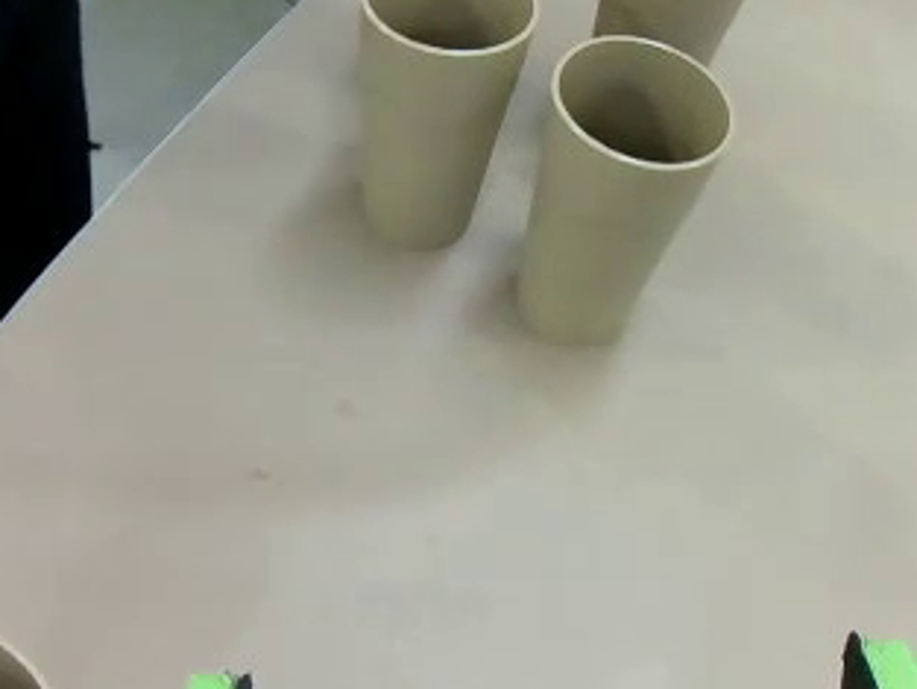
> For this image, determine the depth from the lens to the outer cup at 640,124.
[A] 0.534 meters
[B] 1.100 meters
[A] 0.534 meters
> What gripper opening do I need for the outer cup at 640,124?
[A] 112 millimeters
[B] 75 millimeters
[B] 75 millimeters
